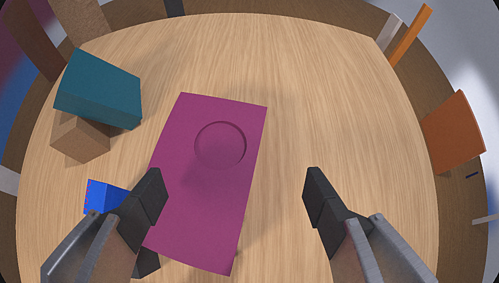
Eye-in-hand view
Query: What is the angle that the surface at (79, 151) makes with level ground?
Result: 90°
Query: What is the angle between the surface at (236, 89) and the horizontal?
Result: 0°
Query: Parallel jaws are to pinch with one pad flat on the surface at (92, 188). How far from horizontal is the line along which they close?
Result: 90°
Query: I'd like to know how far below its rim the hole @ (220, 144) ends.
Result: 0.3 cm
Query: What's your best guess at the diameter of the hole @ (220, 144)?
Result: 4.4 cm
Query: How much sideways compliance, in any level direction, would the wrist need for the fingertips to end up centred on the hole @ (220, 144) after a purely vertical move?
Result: 4.0 cm
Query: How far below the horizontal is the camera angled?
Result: 66°
